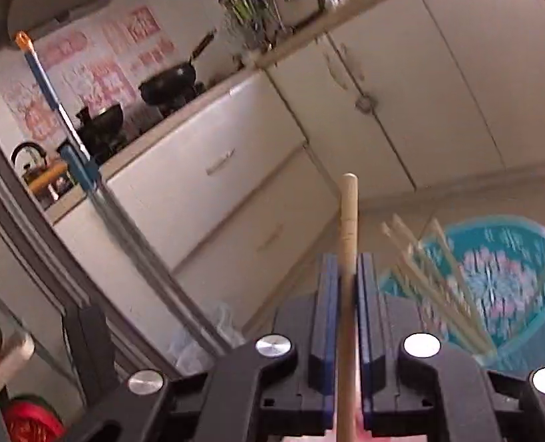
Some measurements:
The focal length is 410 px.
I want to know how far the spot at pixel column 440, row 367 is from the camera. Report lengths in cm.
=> That's 7.1cm.
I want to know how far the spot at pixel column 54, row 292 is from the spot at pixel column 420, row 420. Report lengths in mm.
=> I'd say 545mm.
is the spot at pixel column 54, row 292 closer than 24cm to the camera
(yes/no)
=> No.
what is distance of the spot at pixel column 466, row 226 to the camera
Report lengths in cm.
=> Around 27.3cm.
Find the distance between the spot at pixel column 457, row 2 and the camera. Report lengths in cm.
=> Its depth is about 91.2cm.
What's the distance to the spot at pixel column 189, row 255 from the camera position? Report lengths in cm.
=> Its depth is about 129.8cm.
